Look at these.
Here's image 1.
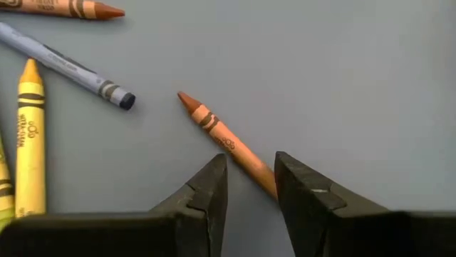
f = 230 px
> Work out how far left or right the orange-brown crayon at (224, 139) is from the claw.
The side offset from the fingertips to the orange-brown crayon at (224, 139) works out to 0.5 in to the left.
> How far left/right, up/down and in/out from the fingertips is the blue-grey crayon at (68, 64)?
The move that takes the tool tip to the blue-grey crayon at (68, 64), in its own frame, is 3.3 in to the left, 1.8 in up and 0.5 in forward.
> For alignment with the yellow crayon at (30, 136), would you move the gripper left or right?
Relative to the gripper, the yellow crayon at (30, 136) is on the left.
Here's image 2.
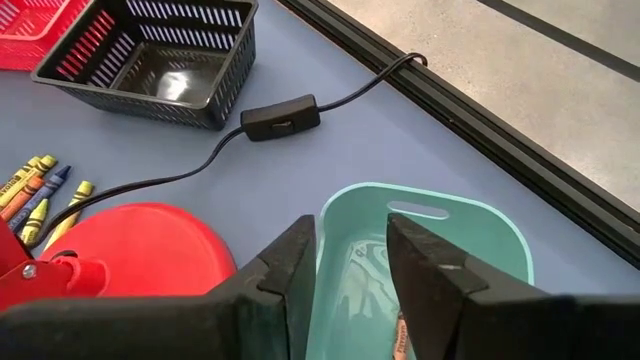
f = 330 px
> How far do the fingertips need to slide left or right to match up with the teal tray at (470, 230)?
The sideways correction needed to align the end effector with the teal tray at (470, 230) is 2.9 in to the right.
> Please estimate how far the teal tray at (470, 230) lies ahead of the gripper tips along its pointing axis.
The gripper's remaining advance to be level with the teal tray at (470, 230) is 2.6 in.
